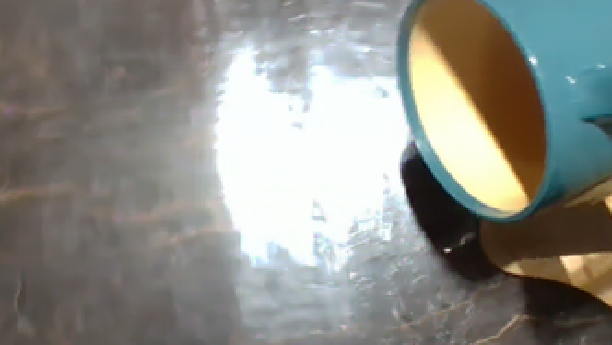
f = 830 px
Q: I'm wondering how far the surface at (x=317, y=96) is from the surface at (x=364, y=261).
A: 8.9 centimeters
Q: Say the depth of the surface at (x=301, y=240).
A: 43.0 centimeters
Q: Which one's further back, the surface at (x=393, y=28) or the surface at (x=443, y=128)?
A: The surface at (x=393, y=28)
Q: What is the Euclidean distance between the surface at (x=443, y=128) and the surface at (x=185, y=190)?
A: 17.0 centimeters
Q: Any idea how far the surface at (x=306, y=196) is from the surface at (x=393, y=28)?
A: 9.9 centimeters
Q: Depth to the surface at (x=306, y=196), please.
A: 43.2 centimeters
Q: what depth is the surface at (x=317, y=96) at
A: 43.9 centimeters
